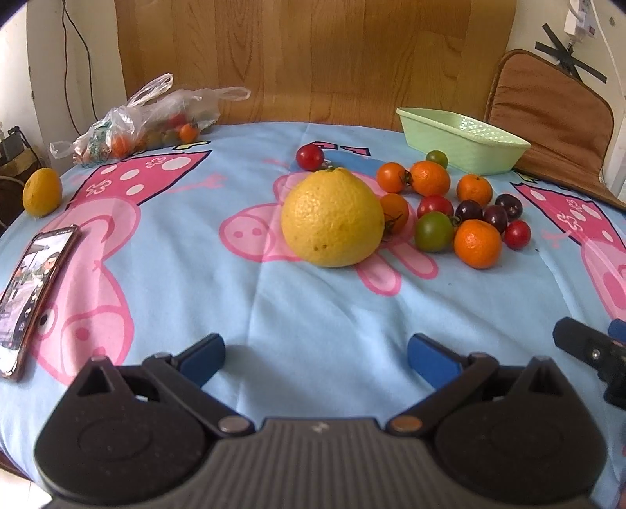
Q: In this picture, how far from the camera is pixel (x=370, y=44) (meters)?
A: about 0.383 m
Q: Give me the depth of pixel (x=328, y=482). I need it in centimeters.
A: about 4.3 cm
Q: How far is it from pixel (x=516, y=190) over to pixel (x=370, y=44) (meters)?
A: about 0.338 m
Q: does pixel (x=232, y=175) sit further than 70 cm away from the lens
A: no
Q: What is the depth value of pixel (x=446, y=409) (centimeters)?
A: about 6.3 cm
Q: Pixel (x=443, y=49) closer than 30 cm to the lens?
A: no
